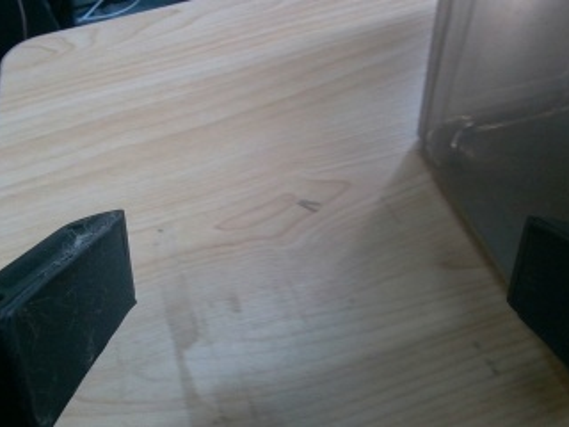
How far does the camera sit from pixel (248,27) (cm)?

Approximately 25.4 cm.

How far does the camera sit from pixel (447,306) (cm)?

Approximately 13.9 cm.

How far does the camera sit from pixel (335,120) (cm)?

Approximately 19.8 cm.

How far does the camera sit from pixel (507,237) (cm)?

Approximately 15.3 cm.

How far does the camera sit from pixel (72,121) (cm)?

Approximately 21.2 cm.

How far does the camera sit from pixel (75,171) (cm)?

Approximately 19.1 cm.

